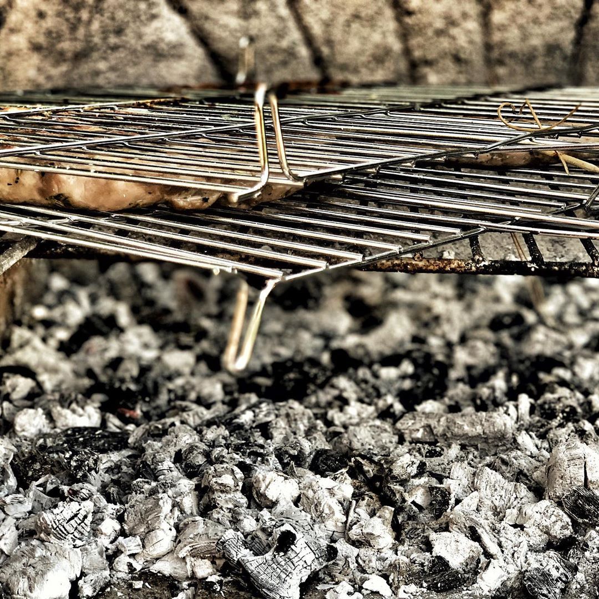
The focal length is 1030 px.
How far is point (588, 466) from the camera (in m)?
0.528
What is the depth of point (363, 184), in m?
0.599
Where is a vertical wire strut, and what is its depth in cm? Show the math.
Pixel: (251, 329)
Edge pixels: (231, 372), (268, 281)
Size in the image = √((268 − 231)² + (372 − 281)²) = 98 px
Physical size ≈ 4.5 cm
Depth = focal length × physical size ÷ size in the image = 1030 × 4.5 ÷ 98 = 47.3 cm
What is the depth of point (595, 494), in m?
0.519
